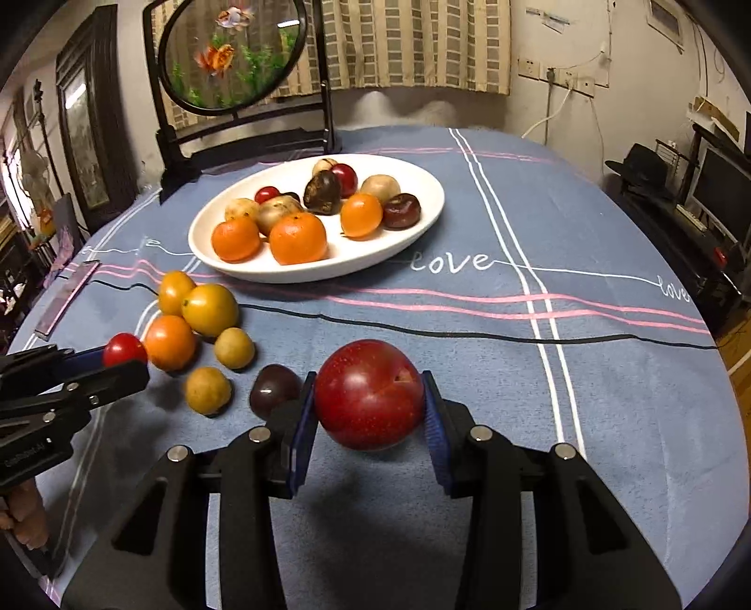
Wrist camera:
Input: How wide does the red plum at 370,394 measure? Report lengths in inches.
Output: 1.5 in
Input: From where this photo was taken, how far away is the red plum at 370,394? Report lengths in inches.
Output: 3.5 in
